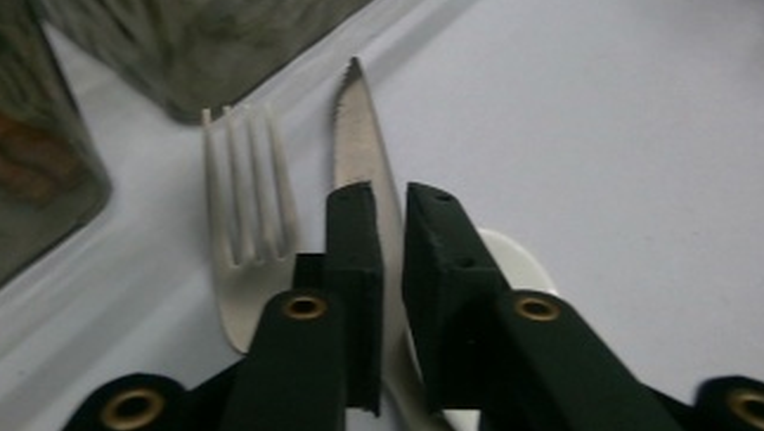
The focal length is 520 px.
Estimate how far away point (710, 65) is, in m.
0.206
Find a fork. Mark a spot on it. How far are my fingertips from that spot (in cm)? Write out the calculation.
Where the fingertips would meet: at (386, 228), depth ≈ 11.4 cm
Fork: at (254, 223), depth ≈ 14.2 cm
Ahead = object depth − fingertip depth = 14.2 − 11.4 = 2.8 cm
Right of the fingertips ≈ -3.4 cm
Down from the fingertips ≈ 0.1 cm
Distance = √(ahead² + right² + down²) = √(2.8² + (-3.4)² + 0.1²) = 4.4 cm
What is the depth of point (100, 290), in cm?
12.9
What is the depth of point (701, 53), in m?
0.209
